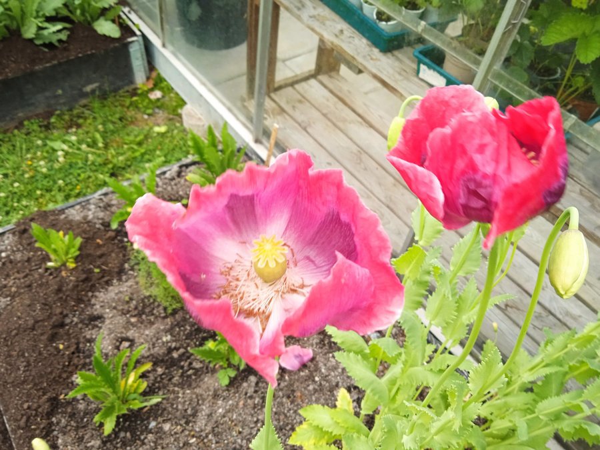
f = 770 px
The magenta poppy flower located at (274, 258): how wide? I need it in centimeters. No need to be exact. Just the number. 12
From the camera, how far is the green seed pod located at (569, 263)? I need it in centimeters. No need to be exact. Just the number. 28
